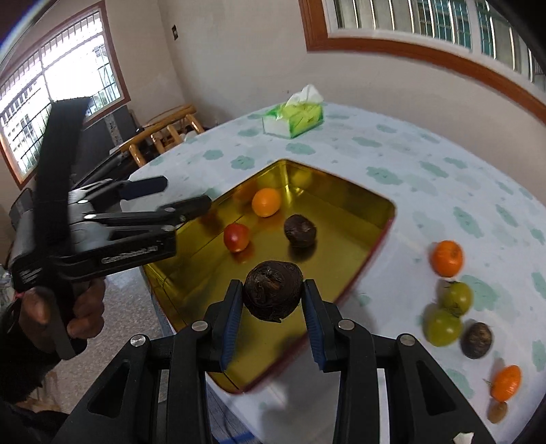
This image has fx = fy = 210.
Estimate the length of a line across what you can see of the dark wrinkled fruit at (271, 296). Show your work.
Actual span ≈ 3.5 cm
Edge pixels: (268, 321), (276, 261)
Span in the image = √((276 - 268)² + (321 - 261)²) = 61 px
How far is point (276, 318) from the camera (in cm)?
11.2
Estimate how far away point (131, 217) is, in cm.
11.7
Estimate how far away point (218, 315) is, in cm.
8.4
